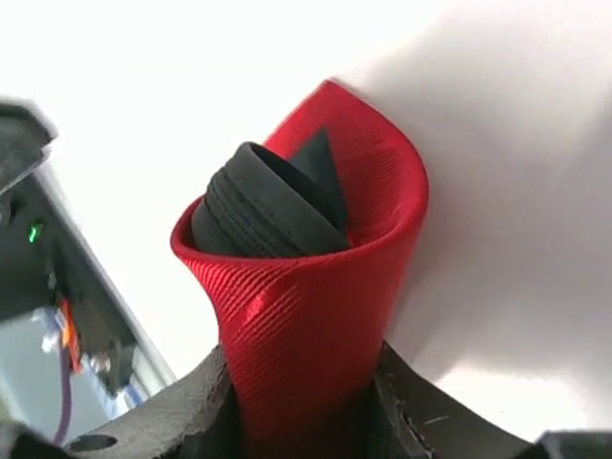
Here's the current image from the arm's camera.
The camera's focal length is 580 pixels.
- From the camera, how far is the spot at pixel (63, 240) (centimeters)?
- Around 37.0 centimeters.
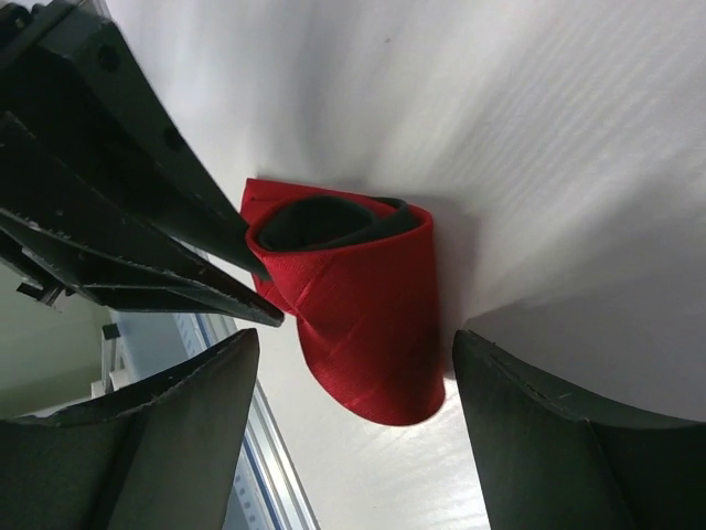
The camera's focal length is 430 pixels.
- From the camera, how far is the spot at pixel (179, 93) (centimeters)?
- Around 34.5 centimeters.
